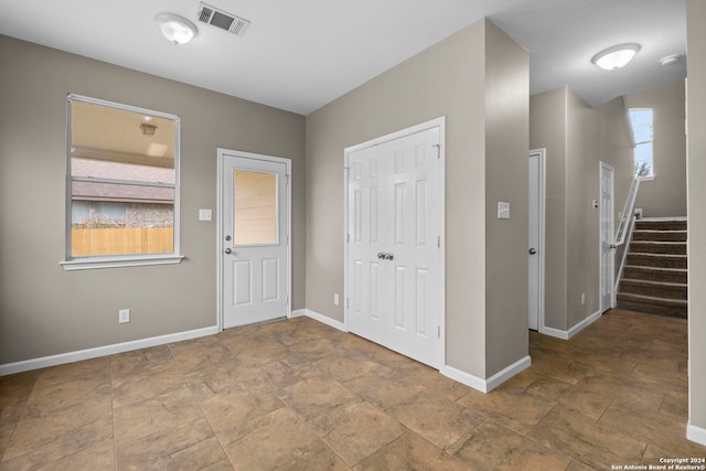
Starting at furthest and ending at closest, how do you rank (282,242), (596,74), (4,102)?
(282,242) → (596,74) → (4,102)

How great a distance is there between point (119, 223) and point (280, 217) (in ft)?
5.69

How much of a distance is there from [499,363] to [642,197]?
740 centimetres

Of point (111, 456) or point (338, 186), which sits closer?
point (111, 456)

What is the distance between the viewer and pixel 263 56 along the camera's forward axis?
9.86ft

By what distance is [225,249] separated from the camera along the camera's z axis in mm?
3826

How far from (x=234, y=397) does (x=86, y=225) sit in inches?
84.5

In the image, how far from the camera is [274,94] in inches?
151

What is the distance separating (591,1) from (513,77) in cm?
63

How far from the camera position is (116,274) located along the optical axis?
317cm

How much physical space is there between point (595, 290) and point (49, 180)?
6.04m

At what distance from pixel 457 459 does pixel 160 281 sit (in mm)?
3126

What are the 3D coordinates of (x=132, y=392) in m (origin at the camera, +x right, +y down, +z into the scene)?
(-1.63, 1.16, 2.44)

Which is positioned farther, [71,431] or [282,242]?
[282,242]

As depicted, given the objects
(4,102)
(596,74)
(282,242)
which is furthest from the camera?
(282,242)

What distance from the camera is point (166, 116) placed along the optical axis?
3.43 metres

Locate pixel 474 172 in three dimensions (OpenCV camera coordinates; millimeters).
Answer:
(924, -477, 2496)

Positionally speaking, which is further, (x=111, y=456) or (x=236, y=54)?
(x=236, y=54)

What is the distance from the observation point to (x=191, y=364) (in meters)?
2.92

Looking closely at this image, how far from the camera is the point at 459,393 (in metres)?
2.42

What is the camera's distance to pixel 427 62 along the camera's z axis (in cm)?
285

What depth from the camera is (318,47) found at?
2857mm

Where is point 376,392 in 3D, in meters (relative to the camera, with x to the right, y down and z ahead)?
(0.18, 1.16, 2.44)
